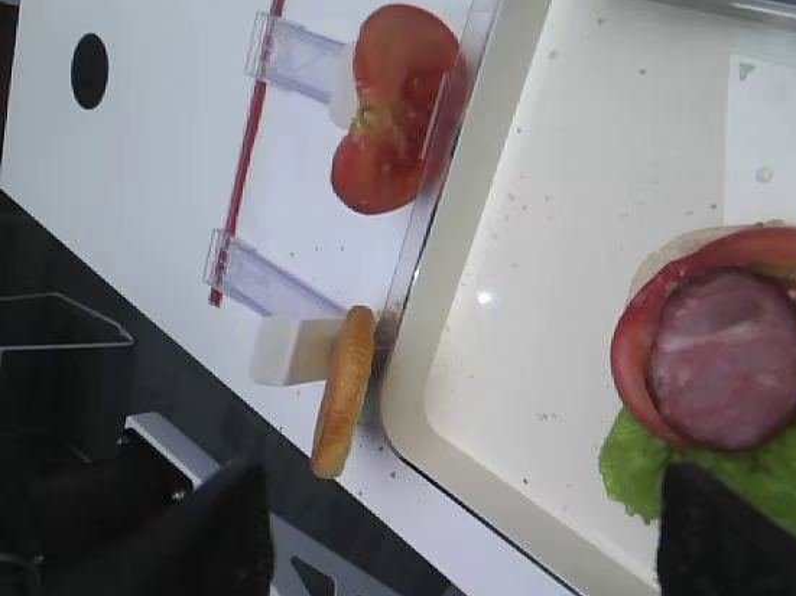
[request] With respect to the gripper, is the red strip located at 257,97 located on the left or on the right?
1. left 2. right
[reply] 1.
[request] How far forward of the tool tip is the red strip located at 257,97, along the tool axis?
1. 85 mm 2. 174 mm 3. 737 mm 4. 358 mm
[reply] 4.
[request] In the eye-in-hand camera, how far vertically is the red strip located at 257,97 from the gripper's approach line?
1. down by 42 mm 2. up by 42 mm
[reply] 2.
